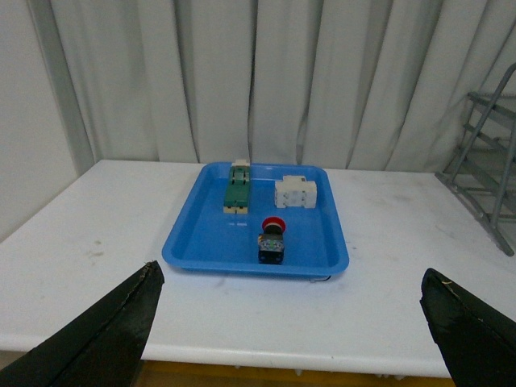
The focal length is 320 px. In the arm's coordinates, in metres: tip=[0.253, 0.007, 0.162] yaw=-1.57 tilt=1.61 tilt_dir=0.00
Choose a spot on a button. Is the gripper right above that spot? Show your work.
Button: at (272, 240)
Where the gripper would land: below the picture
Error right in the picture ≈ 0.019 m
Error up in the picture ≈ 0.315 m
Picture right, in the arm's axes = (cos(yaw), sin(yaw)) = (cos(-1.57), sin(-1.57)) = (0.001, -1.000)
Picture up, in the arm's axes = (-sin(yaw), cos(yaw)) = (1.000, 0.001)
Move = error right × picture right + error up × picture up = 0.019 × (0.001, -1.000) + 0.315 × (1.000, 0.001) = (0.315, -0.019) m
Target = tip + move = (0.253, 0.007) + (0.315, -0.019) = (0.568, -0.012) m
Length of the move = √(0.315² + (-0.019)²) = 0.316 m
Lined up (within 0.02 m)? 0.316 ≥ 0.02, so no
